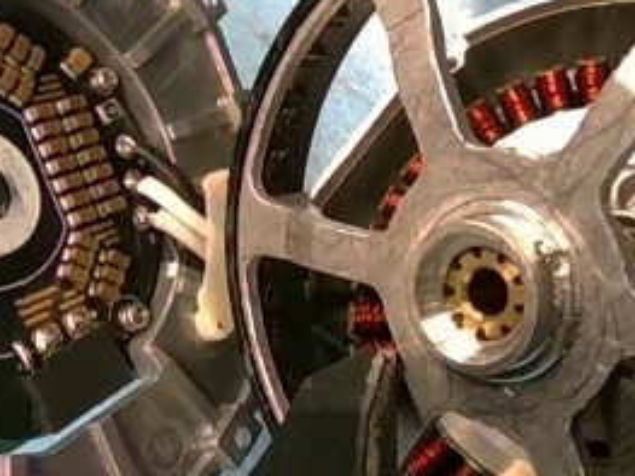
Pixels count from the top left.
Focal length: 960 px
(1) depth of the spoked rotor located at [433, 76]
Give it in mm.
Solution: Approximately 108 mm.
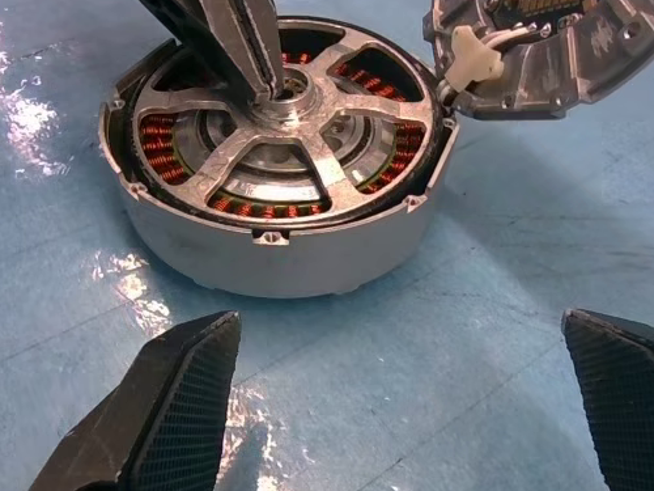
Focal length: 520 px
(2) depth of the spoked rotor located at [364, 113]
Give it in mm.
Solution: Approximately 149 mm.
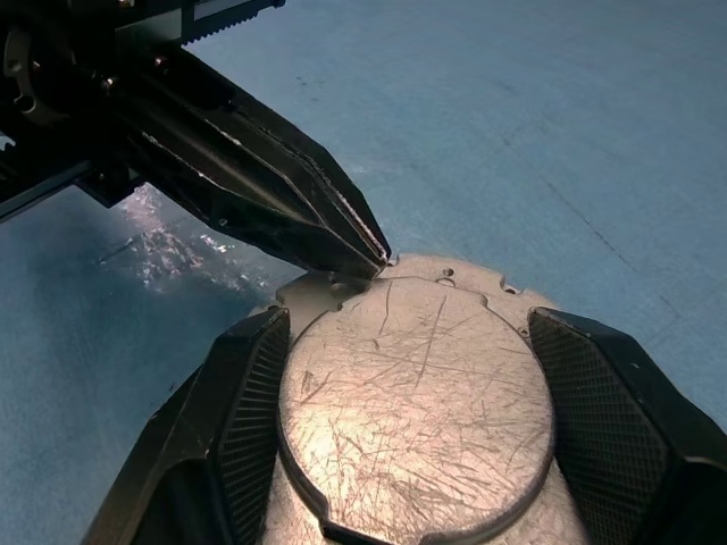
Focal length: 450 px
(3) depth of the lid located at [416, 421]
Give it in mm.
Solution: Approximately 81 mm.
